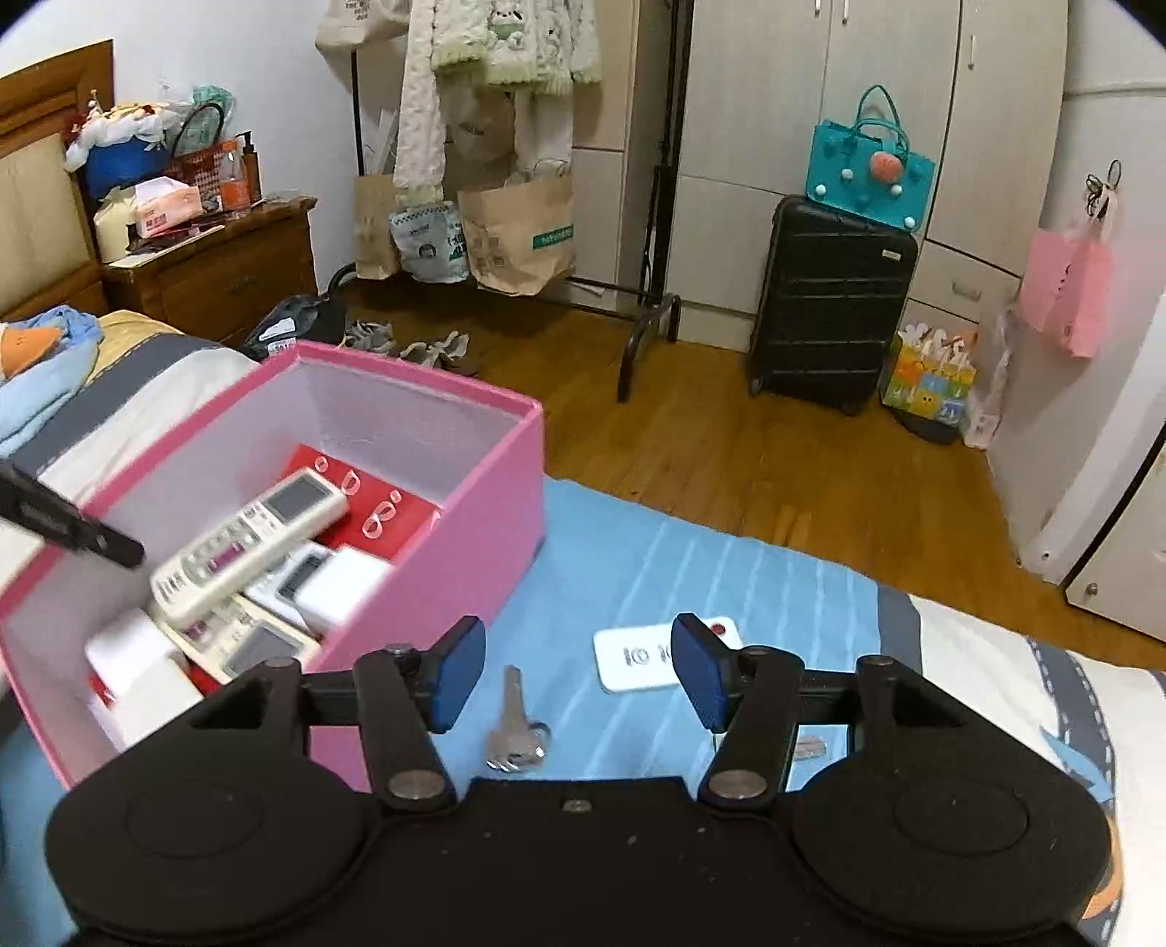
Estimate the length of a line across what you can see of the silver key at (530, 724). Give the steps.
Real size: about 2.6 cm
Edges: (498, 716), (549, 729)
Size in the image = sqrt((549 - 498)^2 + (729 - 716)^2) = 53 px
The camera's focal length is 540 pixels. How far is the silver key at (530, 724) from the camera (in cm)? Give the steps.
Distance = focal length * real size / size in the image = 540 * 2.6 / 53 = 26.5 cm
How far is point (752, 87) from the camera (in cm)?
100.3
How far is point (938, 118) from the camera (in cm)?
88.0
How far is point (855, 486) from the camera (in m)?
1.113
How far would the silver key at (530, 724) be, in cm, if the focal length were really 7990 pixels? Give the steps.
Distance = focal length * real size / size in the image = 7990 * 2.6 / 53 = 392.0 cm
